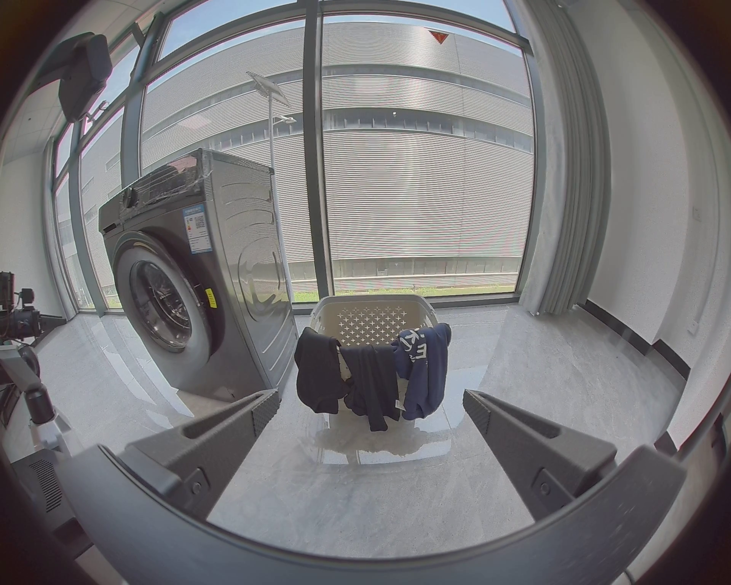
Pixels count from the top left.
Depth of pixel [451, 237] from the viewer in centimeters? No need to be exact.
Pixel [451, 237] sits about 120 centimetres away.
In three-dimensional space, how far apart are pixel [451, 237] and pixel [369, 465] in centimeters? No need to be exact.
They're about 126 centimetres apart.
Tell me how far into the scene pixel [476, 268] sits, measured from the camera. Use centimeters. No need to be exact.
130 centimetres, roughly.
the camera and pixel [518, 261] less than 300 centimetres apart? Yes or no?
Yes
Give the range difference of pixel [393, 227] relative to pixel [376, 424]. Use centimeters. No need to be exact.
About 62 centimetres.
